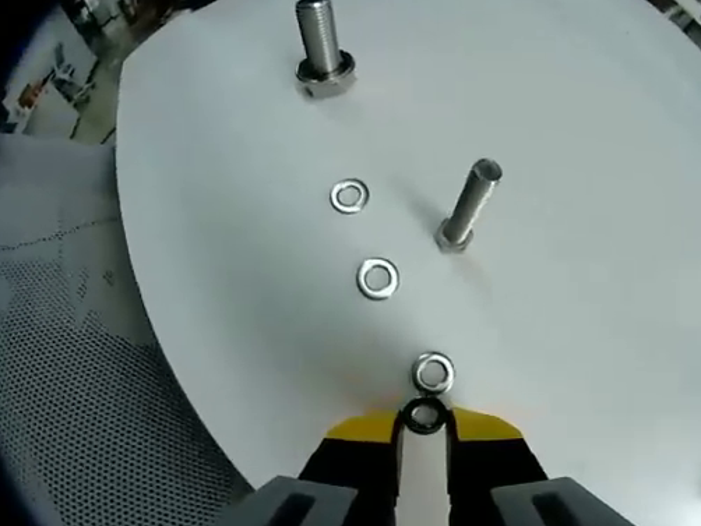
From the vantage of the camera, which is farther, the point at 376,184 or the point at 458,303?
the point at 376,184

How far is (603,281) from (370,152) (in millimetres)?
145

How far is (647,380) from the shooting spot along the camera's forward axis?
0.309 ft

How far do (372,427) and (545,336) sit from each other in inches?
3.60

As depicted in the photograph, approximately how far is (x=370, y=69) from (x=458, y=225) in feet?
0.441

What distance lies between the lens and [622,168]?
12.8 cm

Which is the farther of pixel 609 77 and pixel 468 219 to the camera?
pixel 609 77

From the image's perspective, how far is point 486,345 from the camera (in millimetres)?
118

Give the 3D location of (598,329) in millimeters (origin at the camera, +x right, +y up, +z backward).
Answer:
(125, -33, -109)

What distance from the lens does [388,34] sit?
0.180 m

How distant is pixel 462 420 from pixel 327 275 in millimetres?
85

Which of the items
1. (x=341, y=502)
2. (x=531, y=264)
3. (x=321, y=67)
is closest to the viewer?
(x=341, y=502)

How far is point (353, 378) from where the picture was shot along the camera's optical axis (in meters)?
0.124

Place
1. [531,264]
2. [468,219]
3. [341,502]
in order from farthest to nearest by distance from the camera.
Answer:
1. [531,264]
2. [468,219]
3. [341,502]

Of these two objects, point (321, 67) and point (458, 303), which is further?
point (321, 67)

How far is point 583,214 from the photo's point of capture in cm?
12.5

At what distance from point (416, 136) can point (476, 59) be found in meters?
0.094

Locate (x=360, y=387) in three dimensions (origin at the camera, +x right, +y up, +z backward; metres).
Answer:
(0.003, -0.054, -0.122)

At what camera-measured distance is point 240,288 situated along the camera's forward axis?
0.467 ft

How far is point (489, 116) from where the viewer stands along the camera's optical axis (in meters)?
0.148

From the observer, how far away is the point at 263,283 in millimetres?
141

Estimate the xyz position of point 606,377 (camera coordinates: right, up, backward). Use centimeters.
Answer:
(13.0, -5.9, -10.2)

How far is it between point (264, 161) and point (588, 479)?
25.9 cm
